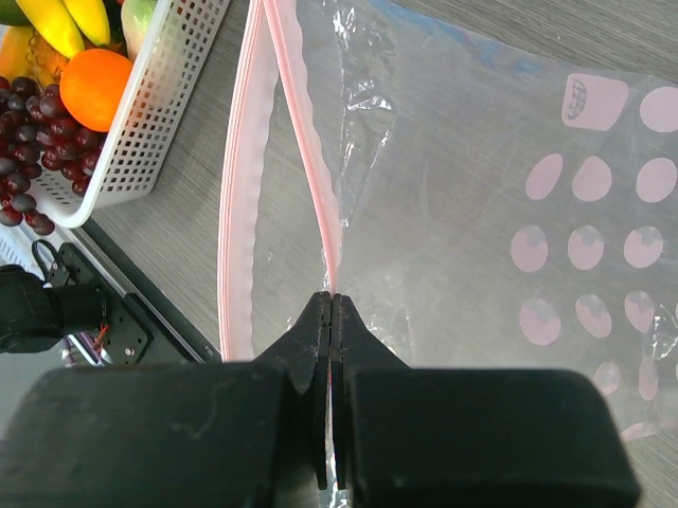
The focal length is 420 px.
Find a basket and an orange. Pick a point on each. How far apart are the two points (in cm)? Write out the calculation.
Basket: pixel (182, 29), depth ≈ 39.6 cm
Orange: pixel (95, 76), depth ≈ 37.3 cm
Offset across the image ≈ 9.0 cm
Depth offset = 39.6 - 37.3 = 2.3 cm
Straight-line distance = √(offset across the image² + depth offset²) = √(9.0² + 2.3²) = 9.3 cm
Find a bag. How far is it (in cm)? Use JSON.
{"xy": [491, 184], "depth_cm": 34.5}
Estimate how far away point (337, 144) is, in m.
0.383
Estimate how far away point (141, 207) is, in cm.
51.3
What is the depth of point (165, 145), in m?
0.470
